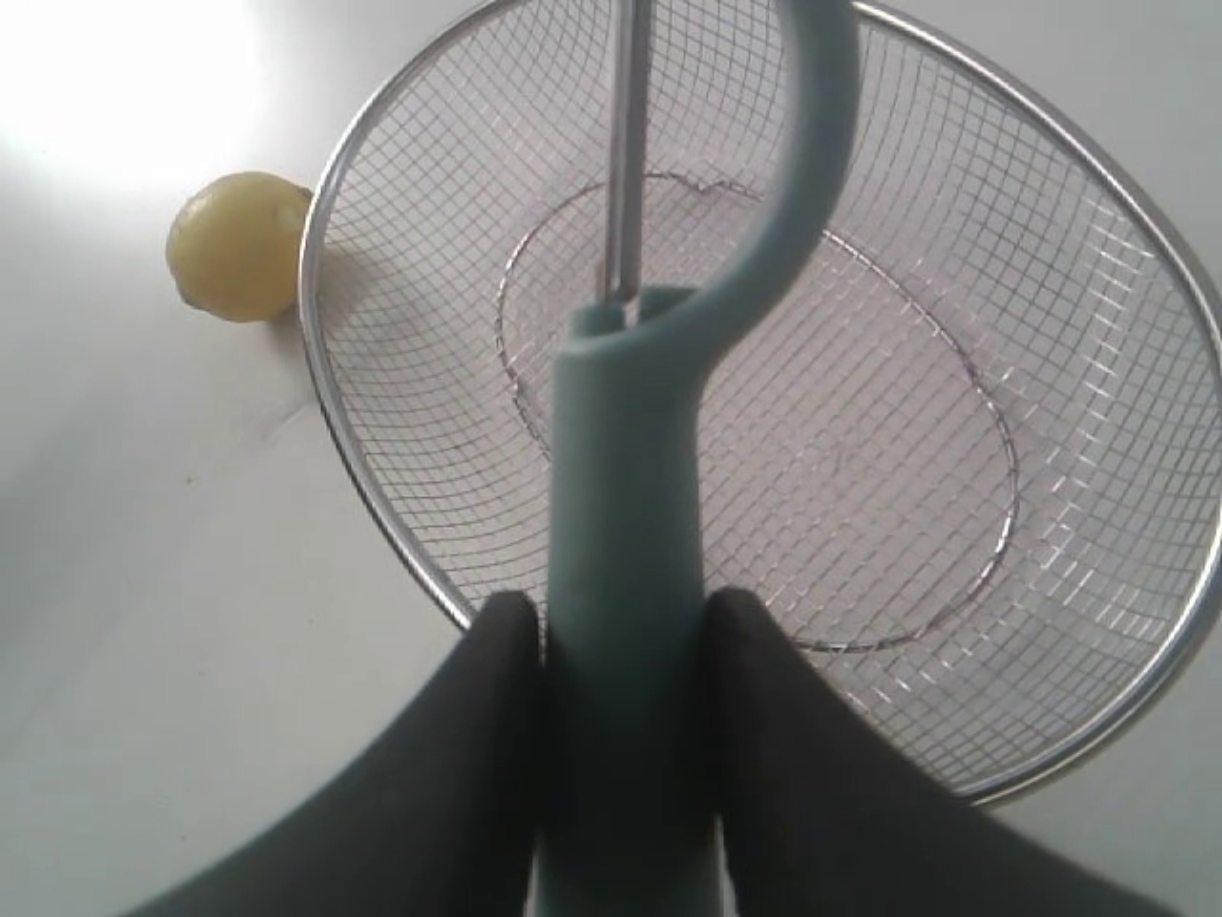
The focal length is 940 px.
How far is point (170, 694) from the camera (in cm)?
37.6
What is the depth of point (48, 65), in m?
0.583
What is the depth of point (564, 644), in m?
0.100
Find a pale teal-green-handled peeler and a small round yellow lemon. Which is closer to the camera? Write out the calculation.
Pale teal-green-handled peeler: at (631, 438), depth ≈ 10.8 cm
Small round yellow lemon: at (237, 245), depth ≈ 38.7 cm
Compare the depths: 10.8 < 38.7
Closer: pale teal-green-handled peeler
